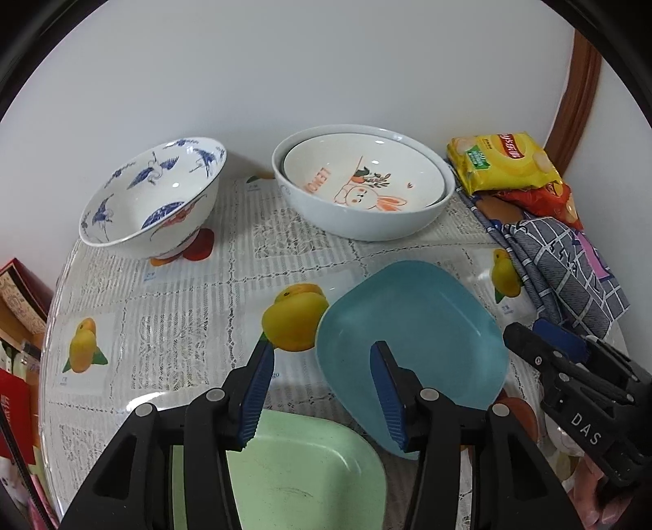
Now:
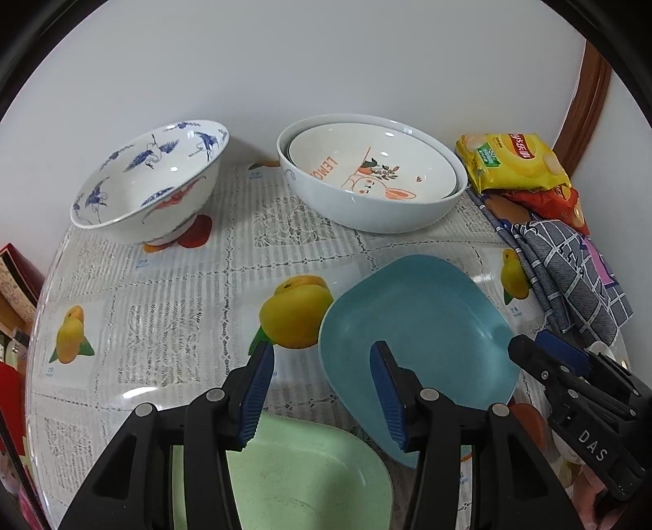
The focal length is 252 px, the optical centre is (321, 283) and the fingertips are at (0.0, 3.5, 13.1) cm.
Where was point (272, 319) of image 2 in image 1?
[273, 326]
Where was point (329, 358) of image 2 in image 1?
[325, 359]
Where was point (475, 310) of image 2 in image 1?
[465, 312]
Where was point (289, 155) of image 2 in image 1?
[284, 170]
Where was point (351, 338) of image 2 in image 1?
[346, 340]
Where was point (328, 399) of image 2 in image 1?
[326, 397]
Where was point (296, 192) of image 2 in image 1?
[292, 205]
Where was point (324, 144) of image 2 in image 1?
[317, 156]
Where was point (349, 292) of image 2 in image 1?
[343, 297]
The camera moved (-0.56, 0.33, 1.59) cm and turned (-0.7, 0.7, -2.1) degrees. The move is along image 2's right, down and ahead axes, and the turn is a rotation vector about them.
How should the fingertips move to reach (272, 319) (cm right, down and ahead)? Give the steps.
Same point in image 1: (273, 326)
Lens distortion: small
With the camera's turn undone = (273, 326) rotated by (0.7, -0.7, 2.1) degrees = (268, 321)
Shift in x = 268 − 272 = -4 px, too small to triangulate
Depth ≈ 17.7 cm
Right of the camera = (x − centre x) × depth / focal length = (272 − 321) × 17.7 / 252 = -3.4 cm
Down from the camera = (y − centre y) × depth / focal length = (319 − 283) × 17.7 / 252 = 2.5 cm
Offset = (right, down, depth) − fingertips = (-3.4, 2.5, 17.7) − (0.0, 3.5, 13.1) = (-3.4, -1.0, 4.6) cm
Between the fingers? no
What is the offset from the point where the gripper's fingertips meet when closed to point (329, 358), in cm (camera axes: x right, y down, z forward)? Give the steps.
Same point in image 1: (325, 359)
Lens distortion: too large to triangulate
Depth ≈ 15.2 cm
Right of the camera = (x − centre x) × depth / focal length = (329 − 321) × 15.2 / 252 = 0.5 cm
Down from the camera = (y − centre y) × depth / focal length = (358 − 283) × 15.2 / 252 = 4.5 cm
Offset = (right, down, depth) − fingertips = (0.5, 4.5, 15.2) − (0.0, 3.5, 13.1) = (0.5, 1.0, 2.1) cm
Between the fingers? no
